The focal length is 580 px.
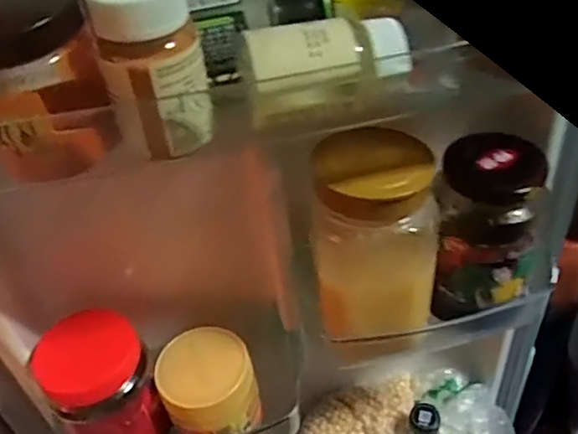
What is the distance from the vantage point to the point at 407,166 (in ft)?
1.154

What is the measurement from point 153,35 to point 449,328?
0.941 ft

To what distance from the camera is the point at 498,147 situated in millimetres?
391

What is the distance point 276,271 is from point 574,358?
1.677 feet

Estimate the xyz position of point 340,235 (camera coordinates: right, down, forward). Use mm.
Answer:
(32, 12, 356)

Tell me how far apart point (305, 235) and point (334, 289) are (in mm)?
53

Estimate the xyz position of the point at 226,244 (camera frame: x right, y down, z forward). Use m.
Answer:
(-0.047, 0.020, 0.433)

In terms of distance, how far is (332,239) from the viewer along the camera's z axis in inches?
14.21

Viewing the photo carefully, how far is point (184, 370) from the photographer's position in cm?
43.4

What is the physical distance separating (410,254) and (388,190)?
5.4cm

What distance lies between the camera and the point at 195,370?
1.426ft

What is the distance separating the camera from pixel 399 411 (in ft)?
1.943

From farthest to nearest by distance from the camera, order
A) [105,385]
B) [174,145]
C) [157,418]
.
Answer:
[157,418] > [105,385] > [174,145]

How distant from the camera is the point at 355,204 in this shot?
1.105ft

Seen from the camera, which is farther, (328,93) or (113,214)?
(113,214)

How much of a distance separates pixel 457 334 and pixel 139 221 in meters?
0.246

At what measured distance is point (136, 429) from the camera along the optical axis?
1.415 feet

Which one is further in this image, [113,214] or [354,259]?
[113,214]

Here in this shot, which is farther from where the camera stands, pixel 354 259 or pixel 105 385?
pixel 105 385

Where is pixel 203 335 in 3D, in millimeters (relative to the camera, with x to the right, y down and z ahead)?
(-66, 92, 450)

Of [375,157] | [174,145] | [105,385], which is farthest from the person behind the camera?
[105,385]

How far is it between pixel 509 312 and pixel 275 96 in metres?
0.259

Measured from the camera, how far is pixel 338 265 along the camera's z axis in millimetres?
365
